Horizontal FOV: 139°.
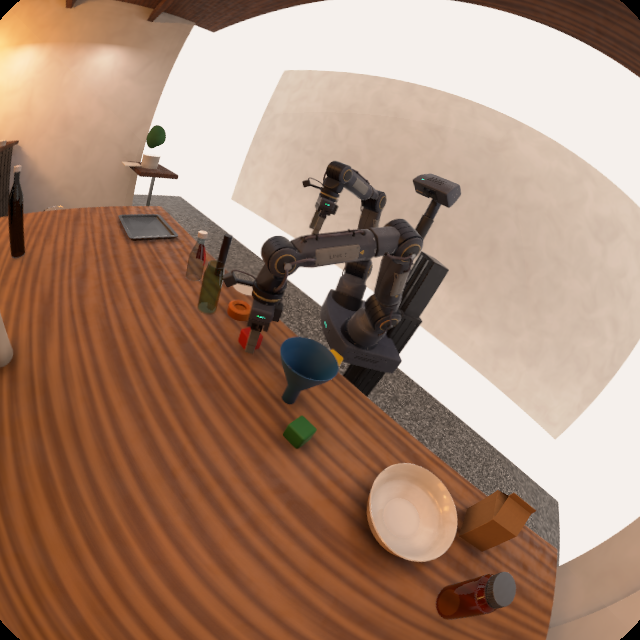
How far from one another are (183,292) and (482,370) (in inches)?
157.11

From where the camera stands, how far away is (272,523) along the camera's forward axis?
323 mm

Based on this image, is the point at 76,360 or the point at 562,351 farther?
the point at 562,351

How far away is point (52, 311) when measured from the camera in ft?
1.34

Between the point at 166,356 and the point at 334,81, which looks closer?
the point at 166,356

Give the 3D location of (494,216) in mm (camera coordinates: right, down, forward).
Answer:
(2396, -1421, 2889)

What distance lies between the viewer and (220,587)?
206 millimetres

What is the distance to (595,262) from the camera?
2.09 meters

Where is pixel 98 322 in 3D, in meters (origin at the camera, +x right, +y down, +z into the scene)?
(-0.522, 0.006, 0.470)

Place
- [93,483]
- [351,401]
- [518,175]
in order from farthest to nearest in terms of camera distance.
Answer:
[518,175] → [351,401] → [93,483]

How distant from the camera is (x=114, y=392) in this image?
1.227ft

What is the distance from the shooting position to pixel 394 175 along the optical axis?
3.60m

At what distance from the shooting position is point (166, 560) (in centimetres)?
20.6

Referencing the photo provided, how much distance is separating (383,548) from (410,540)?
0.191 feet

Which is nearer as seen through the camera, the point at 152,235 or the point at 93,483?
the point at 93,483

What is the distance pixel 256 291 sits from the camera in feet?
1.74

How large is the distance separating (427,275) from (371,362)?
42.1 centimetres

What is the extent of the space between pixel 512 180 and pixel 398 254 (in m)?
3.62

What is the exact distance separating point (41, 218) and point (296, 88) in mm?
5820

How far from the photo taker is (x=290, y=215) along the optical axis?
4.94 meters

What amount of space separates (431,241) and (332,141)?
2.58m

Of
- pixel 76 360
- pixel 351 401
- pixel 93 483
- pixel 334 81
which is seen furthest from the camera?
pixel 334 81

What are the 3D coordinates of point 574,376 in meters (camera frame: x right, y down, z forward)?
(3.667, 0.814, 2.489)
